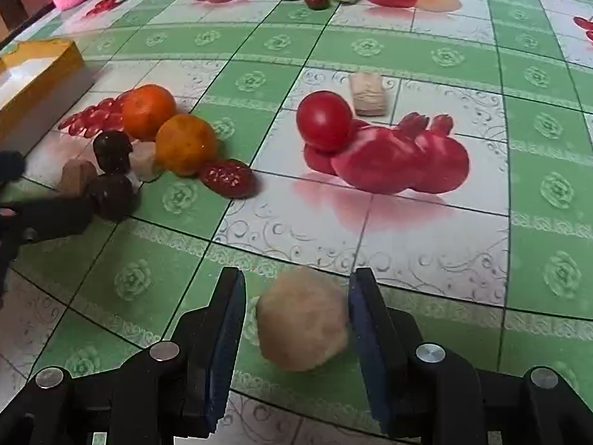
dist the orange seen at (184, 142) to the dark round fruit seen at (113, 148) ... 51 mm
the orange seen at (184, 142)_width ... 32 mm
